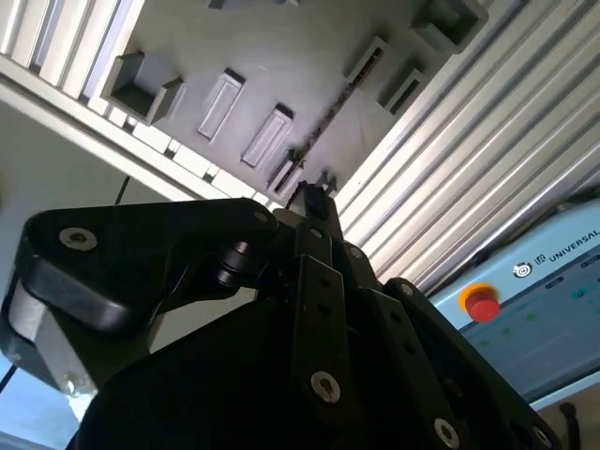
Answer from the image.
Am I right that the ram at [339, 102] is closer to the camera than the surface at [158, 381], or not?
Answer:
no
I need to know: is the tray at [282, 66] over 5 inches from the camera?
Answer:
yes
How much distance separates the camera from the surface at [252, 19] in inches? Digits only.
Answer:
10.6
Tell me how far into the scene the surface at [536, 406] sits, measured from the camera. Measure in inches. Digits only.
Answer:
17.4
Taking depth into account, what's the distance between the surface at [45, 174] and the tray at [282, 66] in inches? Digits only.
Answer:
9.5
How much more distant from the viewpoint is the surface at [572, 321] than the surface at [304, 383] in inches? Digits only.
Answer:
12.6
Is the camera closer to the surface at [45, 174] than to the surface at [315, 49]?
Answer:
no
